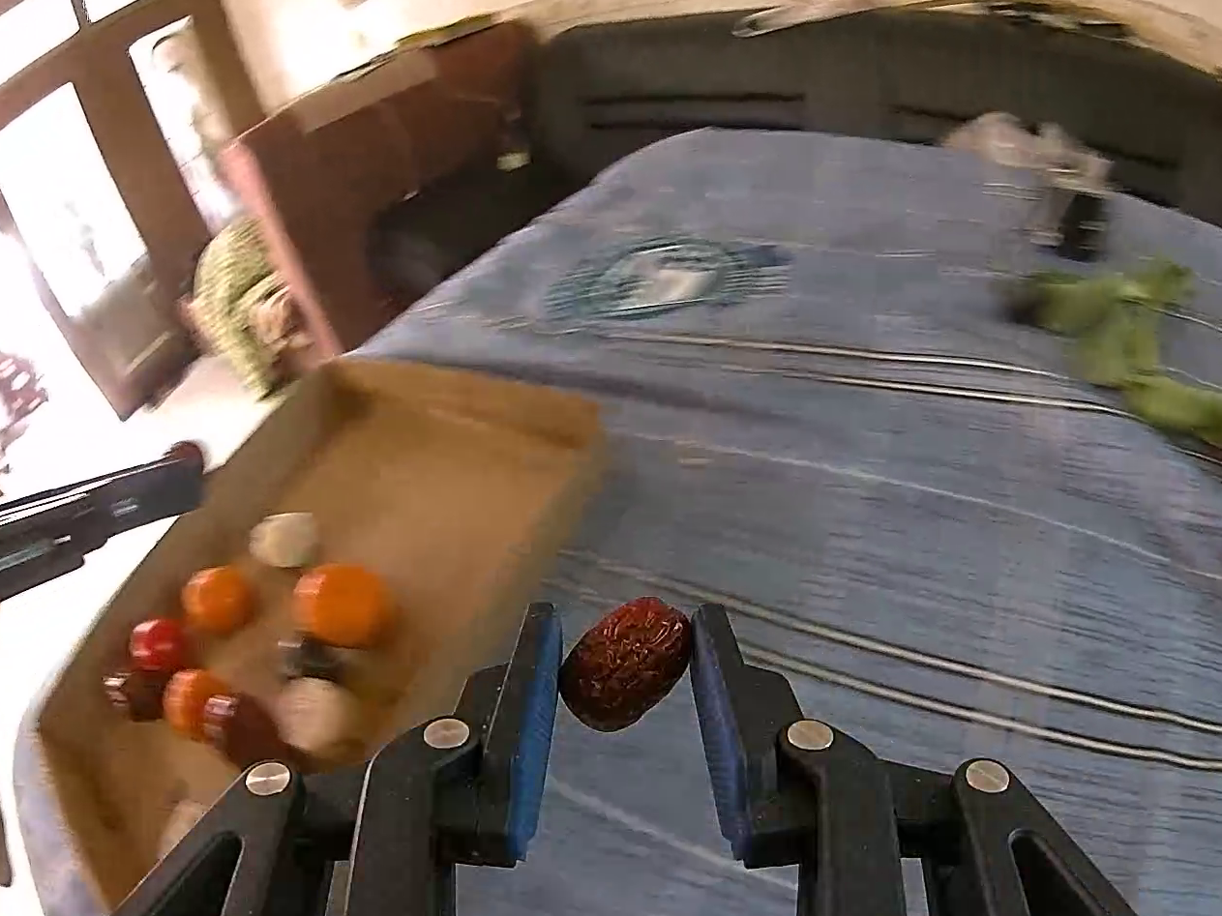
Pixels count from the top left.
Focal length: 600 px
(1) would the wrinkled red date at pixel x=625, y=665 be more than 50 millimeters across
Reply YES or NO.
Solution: NO
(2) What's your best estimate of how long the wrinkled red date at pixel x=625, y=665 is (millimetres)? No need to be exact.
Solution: Roughly 30 millimeters at its longest.
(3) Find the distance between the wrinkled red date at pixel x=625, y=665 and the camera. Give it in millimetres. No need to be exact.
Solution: Somewhere near 113 millimeters.
